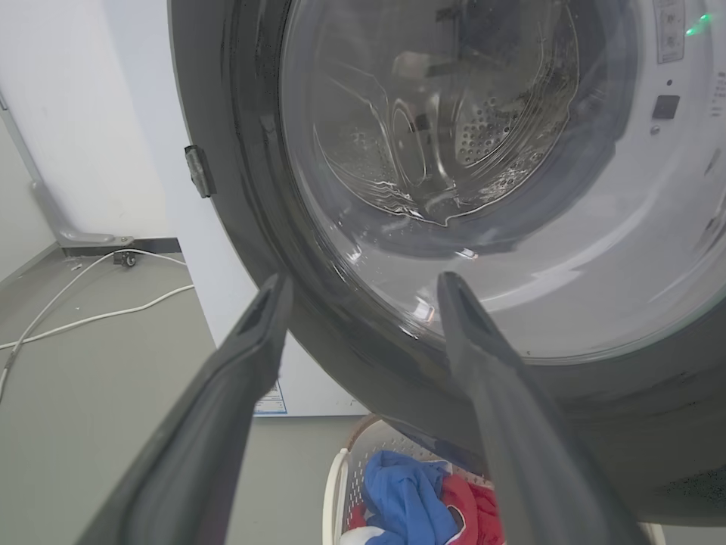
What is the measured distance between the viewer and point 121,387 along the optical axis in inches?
28.47

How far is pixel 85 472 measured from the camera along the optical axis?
1.921 feet

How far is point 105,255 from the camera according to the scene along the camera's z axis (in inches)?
43.96

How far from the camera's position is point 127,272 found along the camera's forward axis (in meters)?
1.061

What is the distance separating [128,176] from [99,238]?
0.736 ft

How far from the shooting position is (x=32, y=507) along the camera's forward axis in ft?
1.780

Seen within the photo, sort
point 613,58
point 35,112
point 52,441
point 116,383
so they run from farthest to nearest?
point 35,112
point 116,383
point 52,441
point 613,58

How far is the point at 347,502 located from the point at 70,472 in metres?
0.490

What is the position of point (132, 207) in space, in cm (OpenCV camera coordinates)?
(-65.5, -18.6, 105.5)

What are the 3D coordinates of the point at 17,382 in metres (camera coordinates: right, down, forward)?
(-0.708, 0.226, 0.750)

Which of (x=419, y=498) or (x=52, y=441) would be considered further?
(x=52, y=441)

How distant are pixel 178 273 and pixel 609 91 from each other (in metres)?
1.042

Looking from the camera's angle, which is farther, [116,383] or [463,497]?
[116,383]

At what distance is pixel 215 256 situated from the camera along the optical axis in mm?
430

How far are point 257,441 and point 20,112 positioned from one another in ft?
3.338

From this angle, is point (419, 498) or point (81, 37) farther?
point (81, 37)

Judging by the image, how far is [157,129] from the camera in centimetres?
34.9

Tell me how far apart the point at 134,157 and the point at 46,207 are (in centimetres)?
31.5

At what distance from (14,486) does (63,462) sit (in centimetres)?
7.1

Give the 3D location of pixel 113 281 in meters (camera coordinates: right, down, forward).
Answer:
(-0.690, 0.024, 1.033)

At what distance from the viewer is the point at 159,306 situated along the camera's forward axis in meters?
0.928

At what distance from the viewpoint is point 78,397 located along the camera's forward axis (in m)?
0.713

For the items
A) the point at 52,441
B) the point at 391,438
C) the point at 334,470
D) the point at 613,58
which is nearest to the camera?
the point at 613,58
